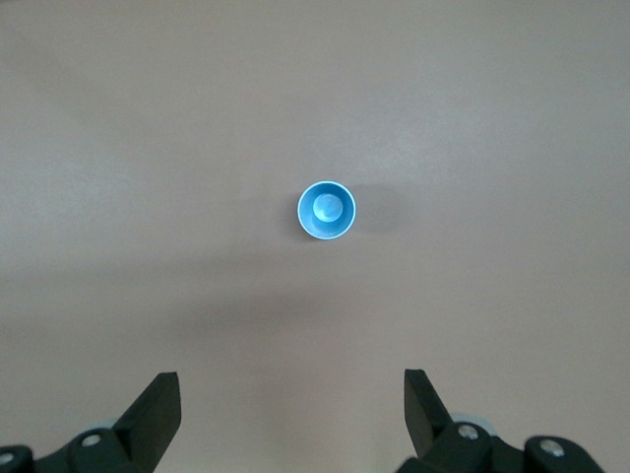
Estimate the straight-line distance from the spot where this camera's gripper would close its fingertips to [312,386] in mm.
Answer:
539

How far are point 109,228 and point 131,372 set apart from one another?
26.3 centimetres

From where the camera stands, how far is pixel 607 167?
0.584 meters

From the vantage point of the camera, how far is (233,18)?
0.591 meters

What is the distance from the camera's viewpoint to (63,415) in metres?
0.705

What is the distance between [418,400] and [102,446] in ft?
0.308

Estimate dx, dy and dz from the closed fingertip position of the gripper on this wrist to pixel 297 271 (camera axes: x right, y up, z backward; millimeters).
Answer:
(-22, 4, -475)

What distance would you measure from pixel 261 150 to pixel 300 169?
0.234 feet

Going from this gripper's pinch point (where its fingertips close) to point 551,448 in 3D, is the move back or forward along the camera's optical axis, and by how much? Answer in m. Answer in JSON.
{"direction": "back", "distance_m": 0.070}

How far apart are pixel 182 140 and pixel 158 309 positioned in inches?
11.58

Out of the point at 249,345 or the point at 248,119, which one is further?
the point at 249,345

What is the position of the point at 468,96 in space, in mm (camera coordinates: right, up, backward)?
(232, 219, -584)

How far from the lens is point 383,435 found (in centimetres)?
66.8

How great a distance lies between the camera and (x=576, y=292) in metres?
0.612

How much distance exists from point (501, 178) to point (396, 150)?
172 millimetres

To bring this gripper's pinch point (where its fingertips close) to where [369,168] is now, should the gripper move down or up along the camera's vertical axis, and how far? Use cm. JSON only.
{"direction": "up", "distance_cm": 17.1}

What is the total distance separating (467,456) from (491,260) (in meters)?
0.575

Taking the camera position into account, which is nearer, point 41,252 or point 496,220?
point 496,220

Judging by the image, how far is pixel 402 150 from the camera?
0.602 meters

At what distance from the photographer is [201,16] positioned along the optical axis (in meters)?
0.594

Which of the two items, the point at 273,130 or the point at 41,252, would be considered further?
the point at 41,252

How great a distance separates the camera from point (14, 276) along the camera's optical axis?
674 mm

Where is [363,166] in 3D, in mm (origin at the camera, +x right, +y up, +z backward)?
(74, 115, -609)

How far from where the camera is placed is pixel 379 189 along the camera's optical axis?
2.009ft

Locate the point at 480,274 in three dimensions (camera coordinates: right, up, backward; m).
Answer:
(0.266, -0.059, -0.619)
